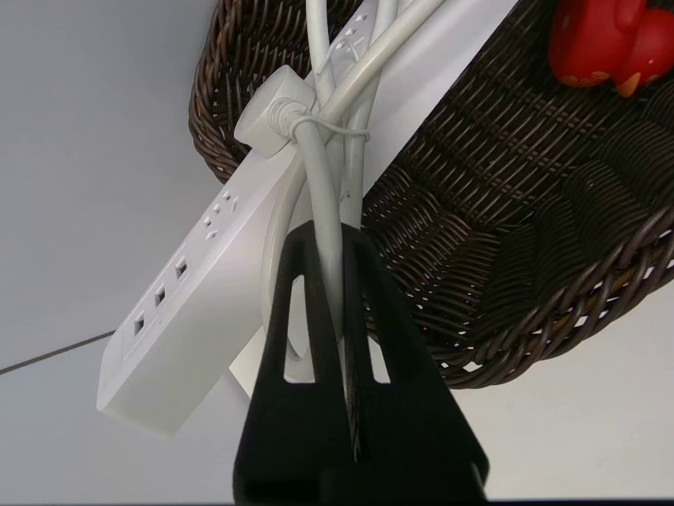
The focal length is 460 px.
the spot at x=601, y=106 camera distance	22.6cm
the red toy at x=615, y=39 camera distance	19.0cm
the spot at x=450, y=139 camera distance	26.2cm
